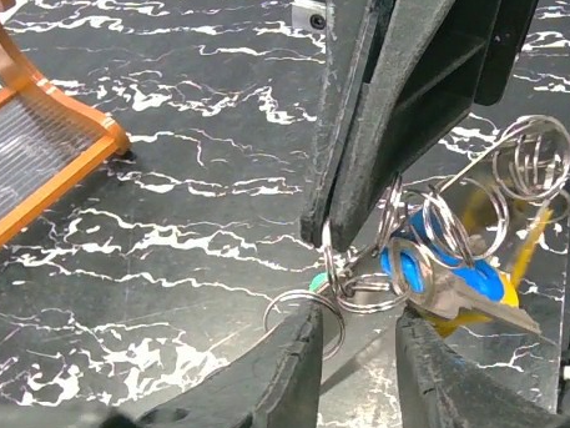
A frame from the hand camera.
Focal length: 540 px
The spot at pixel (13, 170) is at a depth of 0.54 metres.
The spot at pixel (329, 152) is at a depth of 0.13 metres.
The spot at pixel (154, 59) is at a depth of 0.63 metres.
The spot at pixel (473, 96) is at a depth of 0.17 metres.
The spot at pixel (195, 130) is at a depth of 0.53 metres.
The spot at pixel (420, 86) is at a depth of 0.14 metres.
